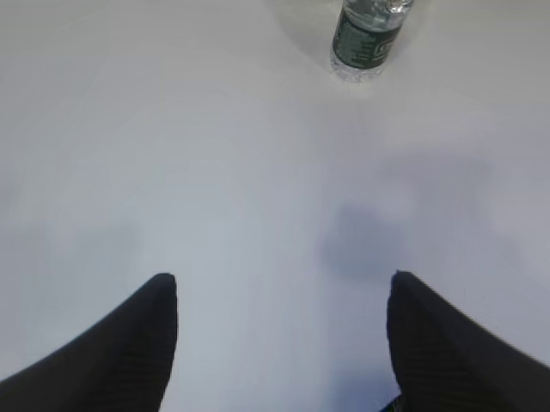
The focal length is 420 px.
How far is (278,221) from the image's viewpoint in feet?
1.294

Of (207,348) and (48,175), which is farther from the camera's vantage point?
(48,175)

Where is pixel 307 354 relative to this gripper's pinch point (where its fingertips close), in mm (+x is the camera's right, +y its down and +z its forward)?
(25, 104, 235)

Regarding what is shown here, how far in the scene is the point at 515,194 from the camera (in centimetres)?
41.4

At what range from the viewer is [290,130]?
0.428 m

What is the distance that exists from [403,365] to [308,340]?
0.867ft

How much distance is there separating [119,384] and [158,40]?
436 millimetres

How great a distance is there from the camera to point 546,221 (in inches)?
16.00

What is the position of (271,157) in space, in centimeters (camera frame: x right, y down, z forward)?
(-0.4, -3.4, 41.7)

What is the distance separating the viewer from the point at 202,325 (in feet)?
1.180

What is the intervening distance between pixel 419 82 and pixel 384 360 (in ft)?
0.926

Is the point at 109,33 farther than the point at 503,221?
Yes

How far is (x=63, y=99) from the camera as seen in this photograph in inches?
16.79

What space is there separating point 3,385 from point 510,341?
0.399 metres

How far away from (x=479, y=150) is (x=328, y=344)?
9.65 inches

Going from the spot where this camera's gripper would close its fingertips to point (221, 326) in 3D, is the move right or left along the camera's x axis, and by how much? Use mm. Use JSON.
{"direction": "left", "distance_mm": 48}

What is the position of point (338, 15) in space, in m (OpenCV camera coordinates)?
(0.071, -0.199, 0.479)

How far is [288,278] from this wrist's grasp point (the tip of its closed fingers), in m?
0.260

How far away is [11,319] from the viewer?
13.93 inches

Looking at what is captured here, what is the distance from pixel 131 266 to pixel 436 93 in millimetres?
351

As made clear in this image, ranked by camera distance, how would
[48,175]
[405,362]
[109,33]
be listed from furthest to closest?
[109,33] → [48,175] → [405,362]

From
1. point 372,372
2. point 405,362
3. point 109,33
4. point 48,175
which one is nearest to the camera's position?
point 405,362

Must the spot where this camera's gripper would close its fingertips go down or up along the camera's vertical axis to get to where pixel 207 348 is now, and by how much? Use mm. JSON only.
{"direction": "down", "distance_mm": 99}

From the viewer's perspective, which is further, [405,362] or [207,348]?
[207,348]

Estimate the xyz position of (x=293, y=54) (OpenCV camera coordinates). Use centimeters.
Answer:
(2.0, -14.9, 45.9)

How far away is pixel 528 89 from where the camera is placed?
457 mm

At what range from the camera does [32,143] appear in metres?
0.409
